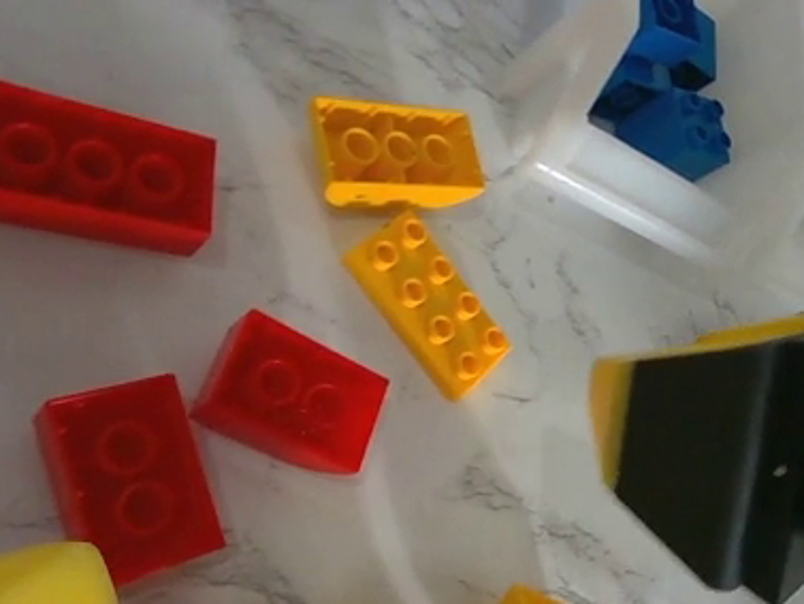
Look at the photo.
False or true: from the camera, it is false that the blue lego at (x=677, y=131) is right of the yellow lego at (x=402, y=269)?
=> false
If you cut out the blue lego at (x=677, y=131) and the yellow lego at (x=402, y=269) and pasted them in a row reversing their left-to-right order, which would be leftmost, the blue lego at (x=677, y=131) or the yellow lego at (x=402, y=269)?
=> the blue lego
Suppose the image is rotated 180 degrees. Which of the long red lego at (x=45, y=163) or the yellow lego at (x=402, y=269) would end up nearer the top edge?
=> the yellow lego
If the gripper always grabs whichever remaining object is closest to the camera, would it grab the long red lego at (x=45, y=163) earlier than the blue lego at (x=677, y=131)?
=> yes
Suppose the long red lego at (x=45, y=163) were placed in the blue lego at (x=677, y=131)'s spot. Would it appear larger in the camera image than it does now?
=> no
